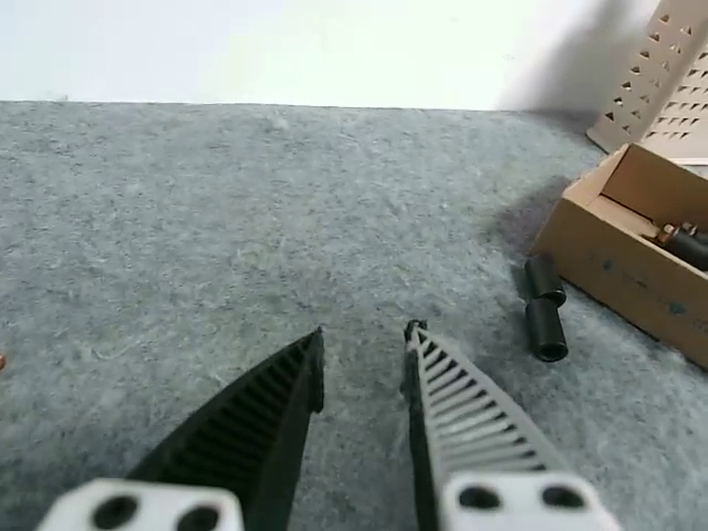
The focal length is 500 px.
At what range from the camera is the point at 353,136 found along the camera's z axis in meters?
0.420

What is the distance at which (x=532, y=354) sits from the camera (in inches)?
10.85

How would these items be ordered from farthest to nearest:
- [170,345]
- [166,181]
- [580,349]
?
1. [166,181]
2. [580,349]
3. [170,345]

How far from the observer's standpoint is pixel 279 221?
31.6 centimetres

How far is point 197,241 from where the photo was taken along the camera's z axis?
28.8cm

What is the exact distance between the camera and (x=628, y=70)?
1.606 ft

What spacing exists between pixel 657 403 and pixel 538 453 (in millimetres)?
231

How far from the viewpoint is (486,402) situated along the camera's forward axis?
0.098 m

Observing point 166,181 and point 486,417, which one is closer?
point 486,417

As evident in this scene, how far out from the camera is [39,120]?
0.343 metres

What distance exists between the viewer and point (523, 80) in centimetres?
52.3

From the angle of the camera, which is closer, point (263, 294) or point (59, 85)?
point (263, 294)

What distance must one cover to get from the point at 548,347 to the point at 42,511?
0.243 metres

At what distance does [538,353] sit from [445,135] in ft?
0.828

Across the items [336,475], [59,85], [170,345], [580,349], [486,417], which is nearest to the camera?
[486,417]

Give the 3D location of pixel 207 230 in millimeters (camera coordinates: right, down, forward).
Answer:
(-87, -21, 296)

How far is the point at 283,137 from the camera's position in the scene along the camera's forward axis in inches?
15.55

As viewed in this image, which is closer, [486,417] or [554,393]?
[486,417]

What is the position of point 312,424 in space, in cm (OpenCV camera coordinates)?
(-1.8, 6.9, 21.7)

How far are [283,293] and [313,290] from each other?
0.68 inches

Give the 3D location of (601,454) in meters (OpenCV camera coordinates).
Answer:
(0.116, 0.089, 0.235)

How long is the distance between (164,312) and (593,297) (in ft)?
0.852

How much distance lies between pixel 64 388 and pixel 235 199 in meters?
0.157
